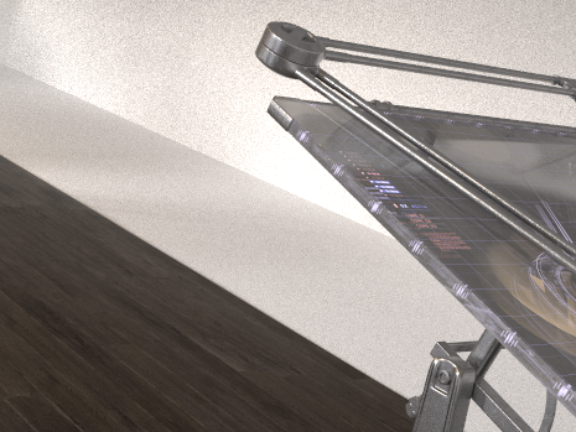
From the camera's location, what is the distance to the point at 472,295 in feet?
5.09

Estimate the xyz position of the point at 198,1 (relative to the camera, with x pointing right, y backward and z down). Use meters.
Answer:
(-0.54, -6.60, -1.31)

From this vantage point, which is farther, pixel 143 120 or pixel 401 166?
pixel 143 120

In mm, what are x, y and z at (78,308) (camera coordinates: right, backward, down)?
(-641, -3359, 285)

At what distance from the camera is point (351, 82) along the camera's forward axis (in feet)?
18.5

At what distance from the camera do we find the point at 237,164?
6.30 metres

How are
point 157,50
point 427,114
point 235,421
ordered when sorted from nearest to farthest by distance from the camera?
point 427,114 → point 235,421 → point 157,50

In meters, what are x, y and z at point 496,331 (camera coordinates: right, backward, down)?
(0.28, -1.52, 0.15)

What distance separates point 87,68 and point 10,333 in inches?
187

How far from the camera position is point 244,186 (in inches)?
230

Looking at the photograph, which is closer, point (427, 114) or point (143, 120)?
point (427, 114)

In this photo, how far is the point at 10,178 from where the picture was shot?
478cm

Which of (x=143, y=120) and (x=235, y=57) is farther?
(x=143, y=120)

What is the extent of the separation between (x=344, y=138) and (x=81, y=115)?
5261 mm

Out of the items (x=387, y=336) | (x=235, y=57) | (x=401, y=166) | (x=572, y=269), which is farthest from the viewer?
(x=235, y=57)

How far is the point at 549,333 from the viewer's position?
155cm

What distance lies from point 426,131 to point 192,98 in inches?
184

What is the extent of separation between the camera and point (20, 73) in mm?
8165

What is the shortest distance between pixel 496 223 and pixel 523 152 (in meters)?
0.42

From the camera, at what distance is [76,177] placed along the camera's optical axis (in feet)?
16.8

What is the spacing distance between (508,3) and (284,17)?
149 centimetres

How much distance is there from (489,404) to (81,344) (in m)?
1.59

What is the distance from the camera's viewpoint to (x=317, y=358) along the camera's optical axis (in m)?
3.45
